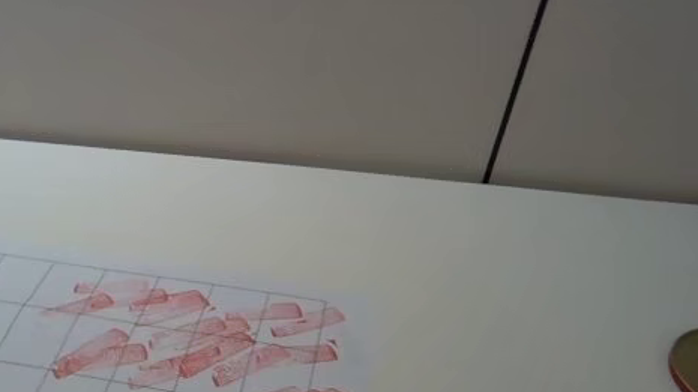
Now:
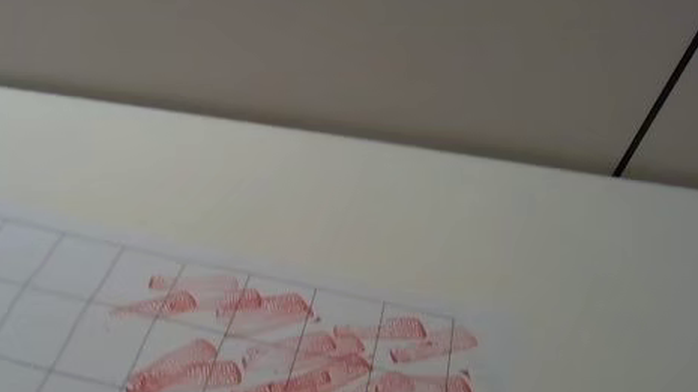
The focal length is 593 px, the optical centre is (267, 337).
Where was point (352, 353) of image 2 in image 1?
[239, 332]
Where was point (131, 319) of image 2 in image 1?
[58, 316]
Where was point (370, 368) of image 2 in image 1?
[253, 342]
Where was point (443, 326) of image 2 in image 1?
[316, 308]
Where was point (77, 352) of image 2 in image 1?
[12, 344]
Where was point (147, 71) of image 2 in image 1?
[76, 122]
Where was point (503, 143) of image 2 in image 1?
[376, 164]
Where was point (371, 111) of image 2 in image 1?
[264, 144]
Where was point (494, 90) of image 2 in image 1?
[360, 121]
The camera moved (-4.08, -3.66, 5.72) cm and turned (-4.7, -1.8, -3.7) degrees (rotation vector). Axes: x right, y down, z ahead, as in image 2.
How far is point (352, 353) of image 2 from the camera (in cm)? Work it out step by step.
Same point in image 1: (239, 332)
Lens distortion: small
Without the rotation = (239, 332) rotated by (4.7, 1.8, 3.7) degrees = (260, 282)
Disparity in x = 260 - 352 = -92 px
Pixels from centre = 260 - 267 = -7 px
Depth = (focal length × move right - pixels from centre × move ahead) / disparity = (593 × (-4.08) - (-7) × 5.72) / (-92) = (-2419.44 - (-40.04)) / (-92) = -2379.4 / (-92) = 25.9 cm
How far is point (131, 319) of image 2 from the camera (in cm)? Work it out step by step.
Same point in image 1: (58, 316)
Lens distortion: small
Without the rotation = (58, 316) rotated by (4.7, 1.8, 3.7) degrees = (81, 255)
Disparity in y = 255 - 319 = -64 px
Pixels from centre = 255 - 337 = -82 px
Depth = (focal length × move down - pixels from centre × move ahead) / disparity = (593 × (-3.66) - (-82) × 5.72) / (-64) = (-2170.38 - (-469.04)) / (-64) = -1701.34 / (-64) = 26.6 cm
